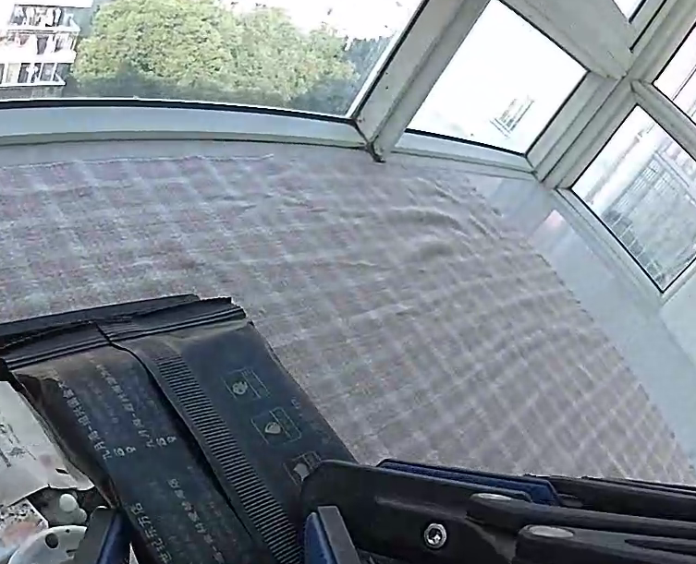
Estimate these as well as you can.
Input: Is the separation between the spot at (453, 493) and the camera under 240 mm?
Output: Yep
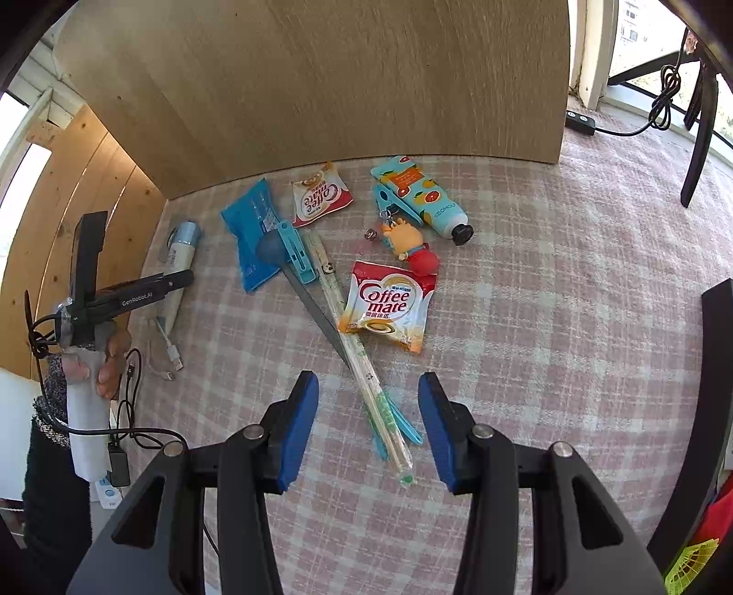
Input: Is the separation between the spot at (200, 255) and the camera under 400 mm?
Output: Yep
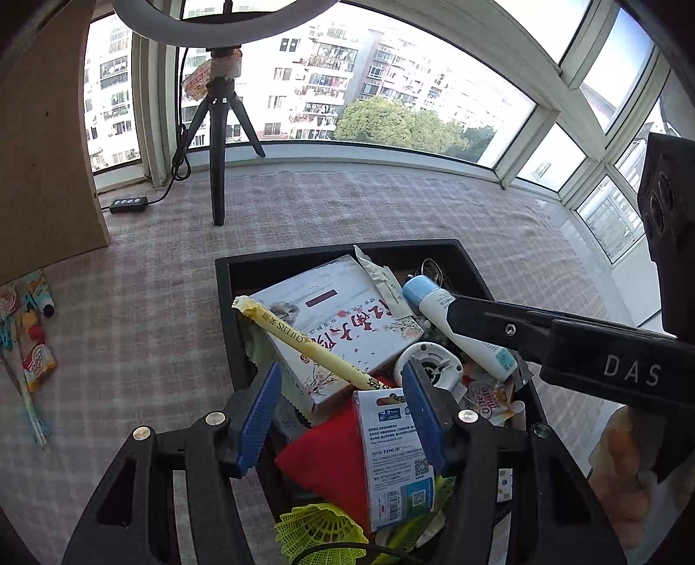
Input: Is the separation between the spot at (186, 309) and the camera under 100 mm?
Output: Nope
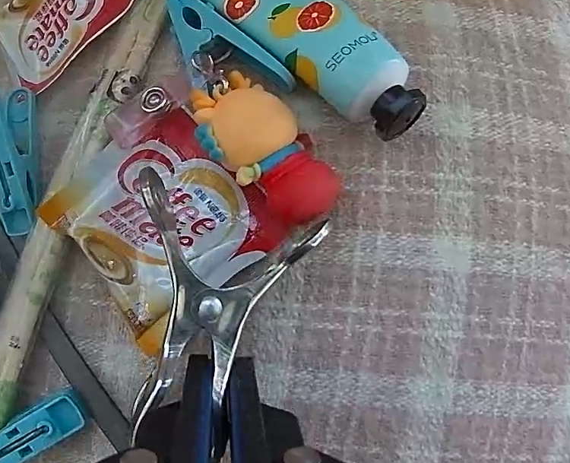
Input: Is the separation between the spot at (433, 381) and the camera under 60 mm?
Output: Nope
